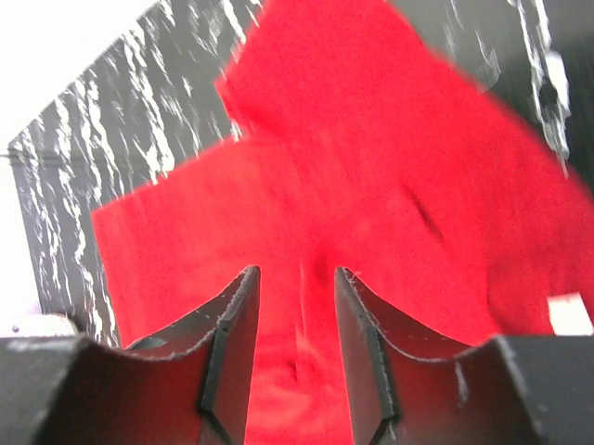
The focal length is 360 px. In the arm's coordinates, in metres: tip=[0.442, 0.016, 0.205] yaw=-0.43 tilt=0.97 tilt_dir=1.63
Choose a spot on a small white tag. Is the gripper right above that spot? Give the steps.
Small white tag: at (568, 314)
Where the gripper would land: (424, 238)
Offset right in the picture: about 0.101 m
Offset up in the picture: about -0.052 m
Picture right, in the arm's axes = (cos(yaw), sin(yaw)) = (cos(-0.43), sin(-0.43)) = (0.909, -0.417)
Picture up, in the arm's axes = (-sin(yaw), cos(yaw)) = (0.417, 0.909)
Move = offset right * picture right + offset up * picture up = 0.101 * (0.909, -0.417) + (-0.052) * (0.417, 0.909) = (0.070, -0.089) m
Target = tip + move = (0.442, 0.016) + (0.070, -0.089) = (0.512, -0.073) m
Distance to move = sqrt(0.070^2 + (-0.089)^2) = 0.113 m
Lined up (within 0.02 m)? 0.113 >= 0.02, so no
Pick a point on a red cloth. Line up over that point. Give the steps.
Red cloth: at (376, 166)
Where the gripper would land: (424, 238)
Offset right in the picture: about -0.043 m
Offset up in the picture: about 0.062 m
Picture right, in the arm's axes = (cos(yaw), sin(yaw)) = (cos(-0.43), sin(-0.43)) = (0.909, -0.417)
Picture up, in the arm's axes = (-sin(yaw), cos(yaw)) = (0.417, 0.909)
Move = offset right * picture right + offset up * picture up = -0.043 * (0.909, -0.417) + 0.062 * (0.417, 0.909) = (-0.013, 0.074) m
Target = tip + move = (0.442, 0.016) + (-0.013, 0.074) = (0.429, 0.090) m
Distance to move = sqrt((-0.013)^2 + 0.074^2) = 0.075 m
Lined up already (within 0.02 m)? 0.075 >= 0.02, so no
